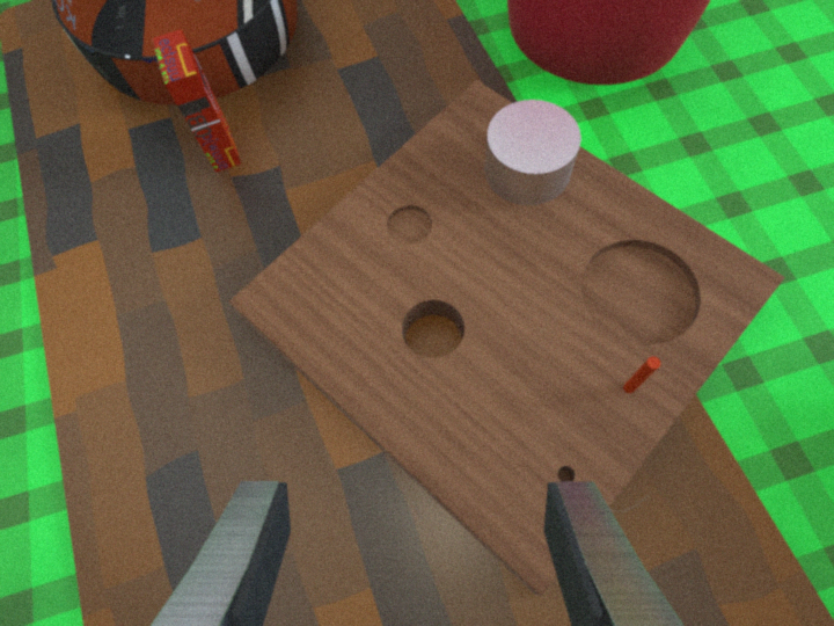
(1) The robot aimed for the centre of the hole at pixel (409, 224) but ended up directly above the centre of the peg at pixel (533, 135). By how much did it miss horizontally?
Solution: 6.0 cm
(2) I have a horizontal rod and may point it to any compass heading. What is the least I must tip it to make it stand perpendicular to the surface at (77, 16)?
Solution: 4 deg
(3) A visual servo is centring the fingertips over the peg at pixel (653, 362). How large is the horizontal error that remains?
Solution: 9.3 cm
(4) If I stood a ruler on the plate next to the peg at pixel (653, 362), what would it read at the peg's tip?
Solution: 3.0 cm
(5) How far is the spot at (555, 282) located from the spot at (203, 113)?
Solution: 17.0 cm
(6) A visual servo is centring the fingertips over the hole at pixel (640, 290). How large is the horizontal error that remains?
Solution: 12.7 cm
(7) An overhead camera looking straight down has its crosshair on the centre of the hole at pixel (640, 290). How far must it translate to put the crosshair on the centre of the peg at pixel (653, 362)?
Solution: 4.3 cm
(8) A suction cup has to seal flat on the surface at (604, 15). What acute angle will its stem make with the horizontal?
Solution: 3 deg
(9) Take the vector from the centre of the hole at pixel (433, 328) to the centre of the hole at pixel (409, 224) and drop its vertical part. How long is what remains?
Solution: 5.0 cm
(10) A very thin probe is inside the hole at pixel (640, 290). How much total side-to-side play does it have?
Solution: 4.8 cm
